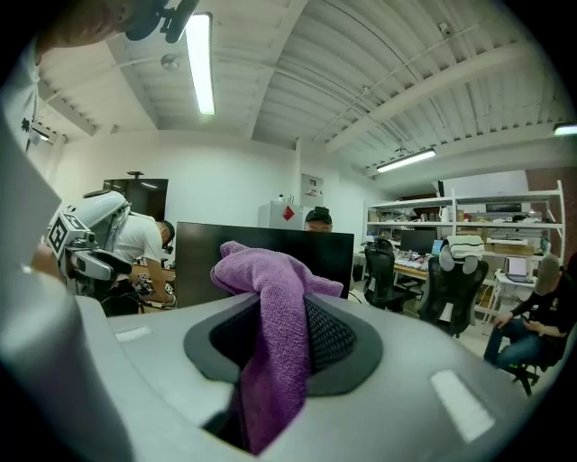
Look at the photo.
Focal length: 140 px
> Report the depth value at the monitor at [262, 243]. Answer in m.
0.36 m
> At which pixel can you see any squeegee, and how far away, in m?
not in frame
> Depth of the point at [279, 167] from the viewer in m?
2.23 m
